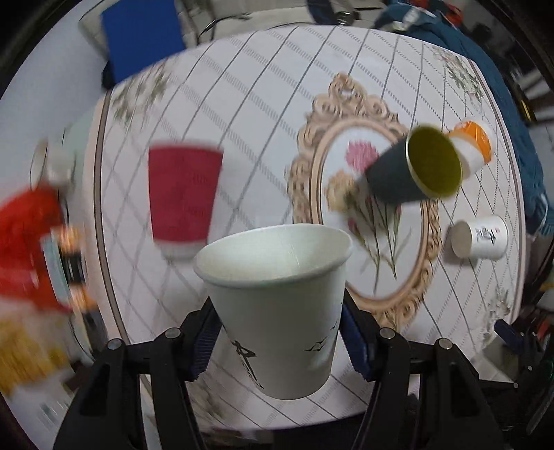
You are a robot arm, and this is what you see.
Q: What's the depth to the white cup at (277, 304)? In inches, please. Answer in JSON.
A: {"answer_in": 2.8}
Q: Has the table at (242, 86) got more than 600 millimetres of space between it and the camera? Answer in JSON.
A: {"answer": false}
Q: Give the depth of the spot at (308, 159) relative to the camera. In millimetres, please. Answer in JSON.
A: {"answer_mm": 252}
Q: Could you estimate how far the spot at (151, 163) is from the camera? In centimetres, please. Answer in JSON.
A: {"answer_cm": 18.2}
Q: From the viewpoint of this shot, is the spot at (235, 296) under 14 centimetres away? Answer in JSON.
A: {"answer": true}
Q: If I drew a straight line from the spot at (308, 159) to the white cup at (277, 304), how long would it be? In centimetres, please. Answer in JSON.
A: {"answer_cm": 22.0}
